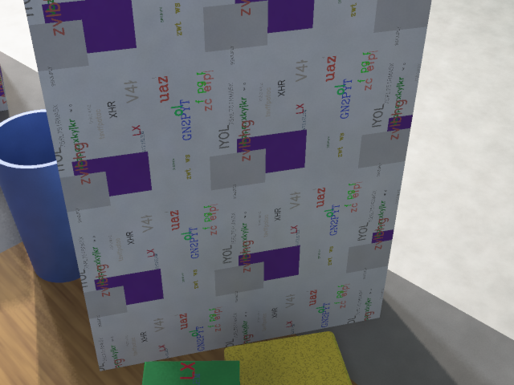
(1) Which is the closer of the two, point (x=12, y=349) or point (x=369, y=168)?
Solution: point (x=369, y=168)
(2) In this picture, how far from the camera is point (x=14, y=108)? A rough figure will do.
Solution: 73 centimetres
(3) From the camera's point of view, is point (x=85, y=255) more than 60 centimetres away?
Solution: no
